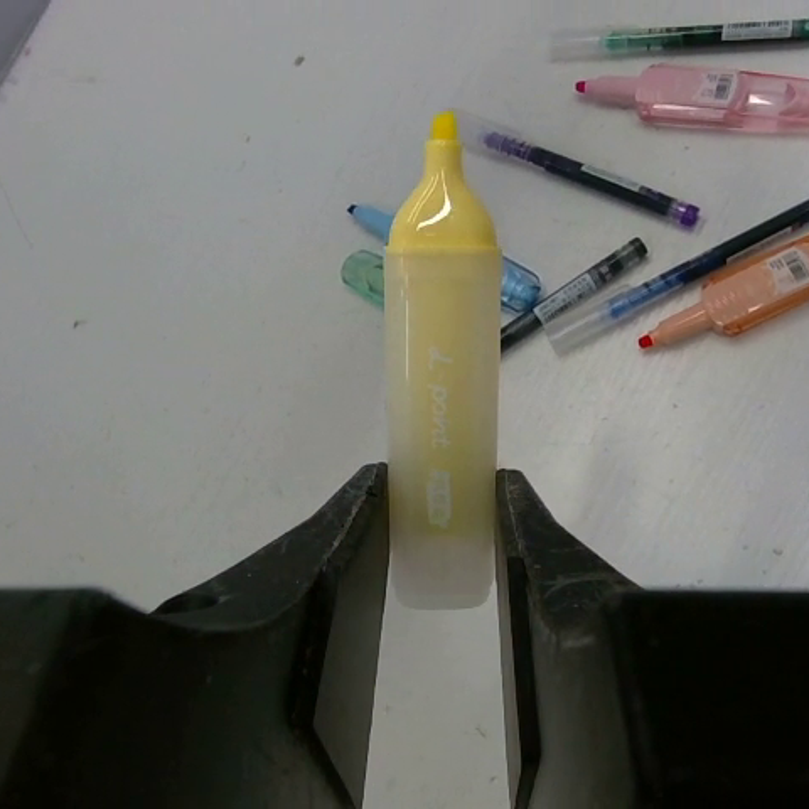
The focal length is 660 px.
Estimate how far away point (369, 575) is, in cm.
11.8
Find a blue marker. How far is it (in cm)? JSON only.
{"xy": [519, 282], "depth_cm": 30.9}
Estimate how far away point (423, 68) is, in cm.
36.1
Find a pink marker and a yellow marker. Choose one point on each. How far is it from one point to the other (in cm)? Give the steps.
Pink marker: at (669, 93), depth ≈ 30.3 cm
Yellow marker: at (444, 262), depth ≈ 12.8 cm
Offset in the image plane ≈ 15.3 cm
Depth offset = 30.3 - 12.8 = 17.5 cm
Total distance = sqrt(offset in the image plane^2 + depth offset^2) = sqrt(15.3^2 + 17.5^2) = 23.2 cm
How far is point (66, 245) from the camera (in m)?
0.42
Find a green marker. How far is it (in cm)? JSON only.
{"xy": [587, 42], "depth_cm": 33.4}
